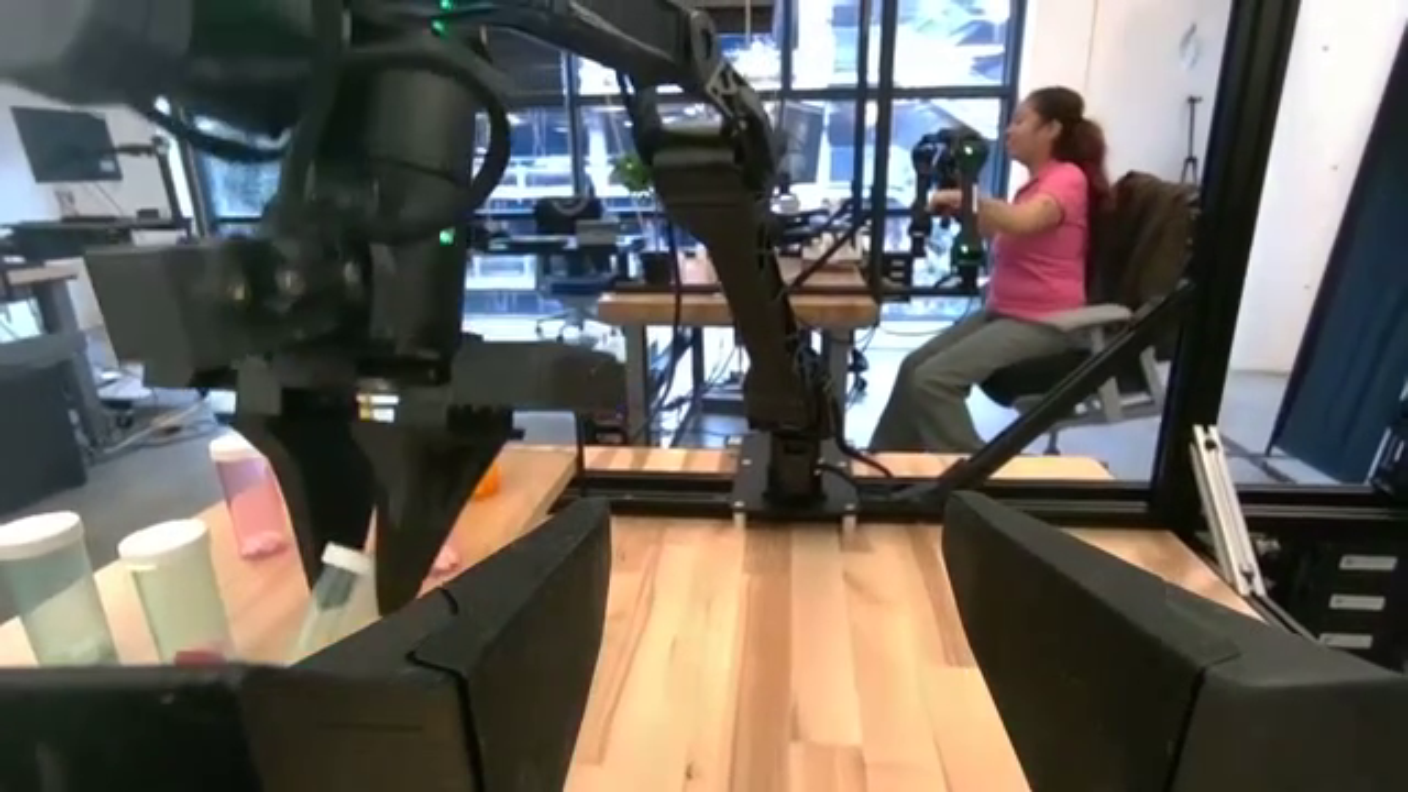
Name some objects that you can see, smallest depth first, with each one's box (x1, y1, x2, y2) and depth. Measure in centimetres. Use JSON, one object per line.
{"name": "clear bottle with white cap", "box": [119, 519, 233, 662], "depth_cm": 25.3}
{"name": "clear bottle with white cap", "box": [0, 513, 119, 664], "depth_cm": 26.2}
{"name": "wooden desk", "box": [99, 447, 1245, 792], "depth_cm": 51.0}
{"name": "computer monitor", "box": [11, 108, 121, 183], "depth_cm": 318.4}
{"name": "black office chair", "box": [532, 196, 614, 341], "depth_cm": 421.7}

